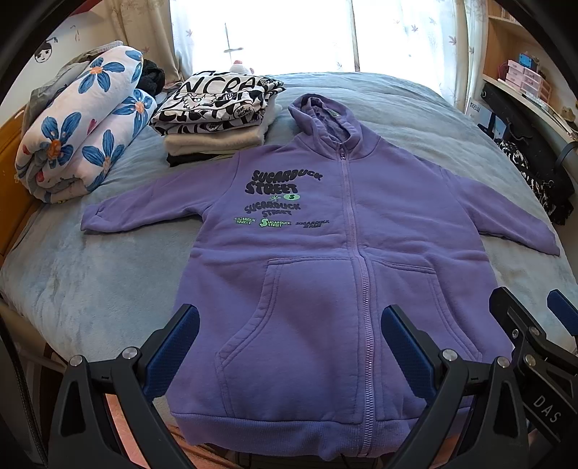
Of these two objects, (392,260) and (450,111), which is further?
(450,111)

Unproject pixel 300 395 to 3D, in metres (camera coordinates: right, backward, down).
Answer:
(0.012, -0.180, 0.142)

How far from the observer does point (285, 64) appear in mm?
1025

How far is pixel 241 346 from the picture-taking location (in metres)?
0.220

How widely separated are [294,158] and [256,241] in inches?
9.13

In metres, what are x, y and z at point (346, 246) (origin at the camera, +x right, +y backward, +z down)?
(0.083, -0.310, -0.001)

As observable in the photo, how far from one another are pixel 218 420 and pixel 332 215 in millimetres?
322

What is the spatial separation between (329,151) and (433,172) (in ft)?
0.806

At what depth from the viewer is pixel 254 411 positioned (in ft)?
0.573

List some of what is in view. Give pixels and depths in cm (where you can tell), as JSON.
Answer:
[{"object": "purple hoodie", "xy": [325, 289], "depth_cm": 24.0}, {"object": "bed cover", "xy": [90, 281]}]

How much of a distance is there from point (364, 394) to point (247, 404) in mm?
112

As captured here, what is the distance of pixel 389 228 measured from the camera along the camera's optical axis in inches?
12.79

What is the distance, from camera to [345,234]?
0.324m

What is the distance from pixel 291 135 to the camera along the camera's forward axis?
0.535 metres

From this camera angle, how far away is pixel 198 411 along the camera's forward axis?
173 millimetres

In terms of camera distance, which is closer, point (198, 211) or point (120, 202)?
point (198, 211)

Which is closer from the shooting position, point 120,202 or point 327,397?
point 327,397

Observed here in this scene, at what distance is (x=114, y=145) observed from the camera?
568 millimetres
